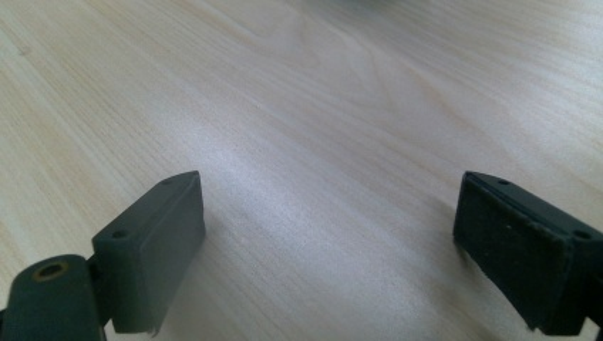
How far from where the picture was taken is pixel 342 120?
0.124 meters

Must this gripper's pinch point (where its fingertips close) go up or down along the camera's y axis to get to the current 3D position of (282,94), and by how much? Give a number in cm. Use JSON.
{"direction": "up", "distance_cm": 3.8}

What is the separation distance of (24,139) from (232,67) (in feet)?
0.287

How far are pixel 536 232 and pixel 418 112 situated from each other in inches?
2.83

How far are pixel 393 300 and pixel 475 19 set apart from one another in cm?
14.3

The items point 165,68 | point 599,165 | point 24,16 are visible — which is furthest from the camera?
point 24,16

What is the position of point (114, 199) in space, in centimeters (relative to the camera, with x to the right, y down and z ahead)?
(-6.6, 1.0, 10.8)

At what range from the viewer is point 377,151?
0.117 metres

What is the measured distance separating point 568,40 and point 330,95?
0.119 meters

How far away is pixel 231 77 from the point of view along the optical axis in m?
0.136

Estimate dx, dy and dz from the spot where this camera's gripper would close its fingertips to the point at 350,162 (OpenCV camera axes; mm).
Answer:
(9, -9, 2)

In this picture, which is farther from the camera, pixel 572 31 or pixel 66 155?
pixel 572 31

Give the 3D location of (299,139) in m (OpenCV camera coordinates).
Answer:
(-0.001, -0.012, 0.119)

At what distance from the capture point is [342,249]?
9.9 cm

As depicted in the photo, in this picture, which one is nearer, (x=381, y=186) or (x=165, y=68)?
(x=381, y=186)

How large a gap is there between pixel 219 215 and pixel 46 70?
11.3 cm

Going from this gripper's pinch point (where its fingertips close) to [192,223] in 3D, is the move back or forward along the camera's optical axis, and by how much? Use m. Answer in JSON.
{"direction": "back", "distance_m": 0.031}

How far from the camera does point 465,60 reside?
0.458ft

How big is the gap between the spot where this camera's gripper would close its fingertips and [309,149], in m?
0.016

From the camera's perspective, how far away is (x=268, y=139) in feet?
0.393

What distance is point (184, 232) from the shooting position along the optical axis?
0.077 meters

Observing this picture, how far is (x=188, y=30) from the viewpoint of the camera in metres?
0.152

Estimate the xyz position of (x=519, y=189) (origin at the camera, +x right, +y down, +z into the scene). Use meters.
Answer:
(0.055, 0.005, 0.076)

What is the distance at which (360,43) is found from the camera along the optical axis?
0.476ft

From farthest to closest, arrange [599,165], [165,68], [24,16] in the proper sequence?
[24,16] > [165,68] > [599,165]

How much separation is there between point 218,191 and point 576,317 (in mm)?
99

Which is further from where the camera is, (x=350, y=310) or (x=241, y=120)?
(x=241, y=120)
